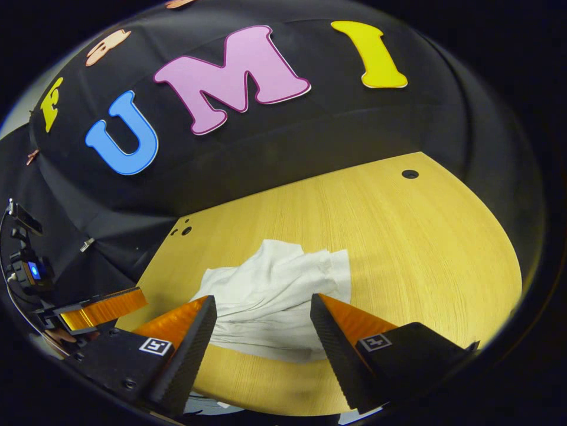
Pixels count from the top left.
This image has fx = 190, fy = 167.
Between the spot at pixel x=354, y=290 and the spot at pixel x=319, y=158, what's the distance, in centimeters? 45.8
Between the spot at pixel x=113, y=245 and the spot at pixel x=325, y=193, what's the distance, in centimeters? 103.8
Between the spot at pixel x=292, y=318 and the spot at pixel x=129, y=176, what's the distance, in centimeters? 74.1
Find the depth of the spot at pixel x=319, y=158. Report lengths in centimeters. 58.2
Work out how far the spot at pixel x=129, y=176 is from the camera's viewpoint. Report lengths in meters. 0.527
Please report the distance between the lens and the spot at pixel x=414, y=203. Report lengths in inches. 15.0
